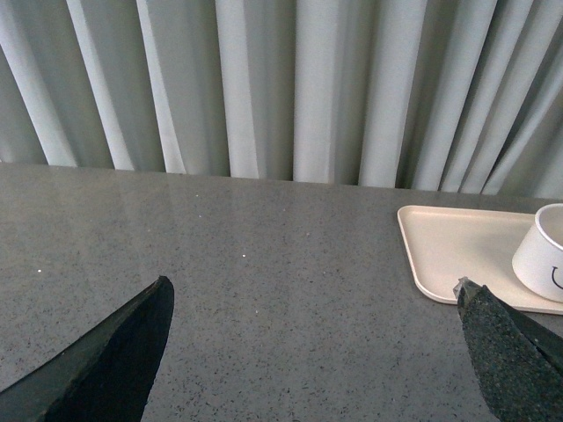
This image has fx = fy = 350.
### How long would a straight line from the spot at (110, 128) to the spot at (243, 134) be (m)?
~0.269 metres.

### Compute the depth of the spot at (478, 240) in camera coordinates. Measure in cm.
~53.8 centimetres.

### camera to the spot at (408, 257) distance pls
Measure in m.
~0.492 metres.

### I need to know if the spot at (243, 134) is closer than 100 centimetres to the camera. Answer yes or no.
Yes.

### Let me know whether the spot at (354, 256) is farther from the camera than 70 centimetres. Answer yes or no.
No.

